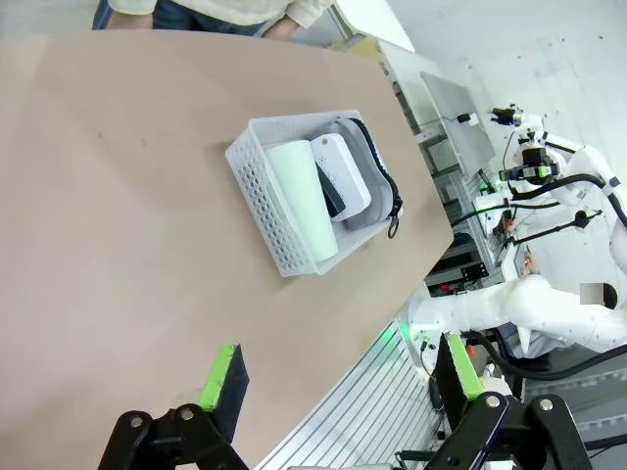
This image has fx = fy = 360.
Between the point at x=328, y=282 and the point at x=151, y=95, which is at greater depth?
=> point at x=328, y=282
Does the point at x=465, y=36 lie farther from the camera than the point at x=281, y=113? Reply YES or NO.
=> YES
Tell me the distance from the viewpoint to the point at x=297, y=60. I need it in m. Digits only.
=> 0.664
